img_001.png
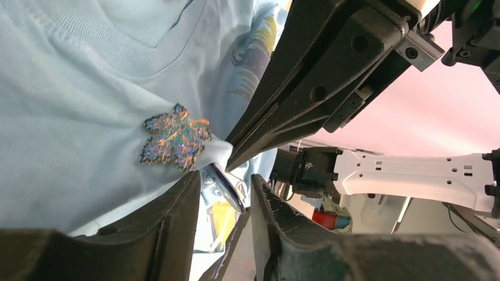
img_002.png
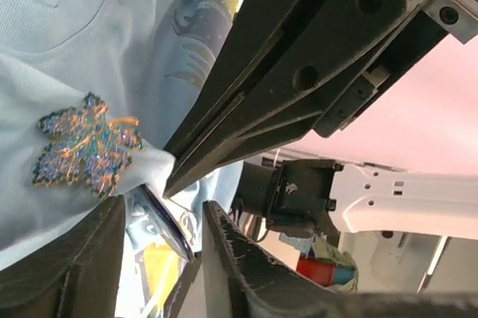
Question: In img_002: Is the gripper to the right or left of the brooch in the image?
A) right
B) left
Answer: A

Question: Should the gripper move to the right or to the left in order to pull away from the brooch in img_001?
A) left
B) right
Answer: B

